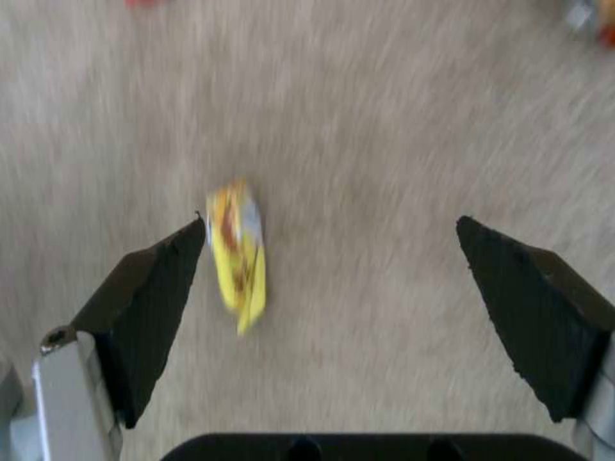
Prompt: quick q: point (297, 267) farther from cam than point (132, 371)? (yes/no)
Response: Yes.

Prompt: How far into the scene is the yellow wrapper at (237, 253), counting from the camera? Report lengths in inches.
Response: 11.6

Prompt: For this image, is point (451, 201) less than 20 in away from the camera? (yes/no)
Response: Yes.

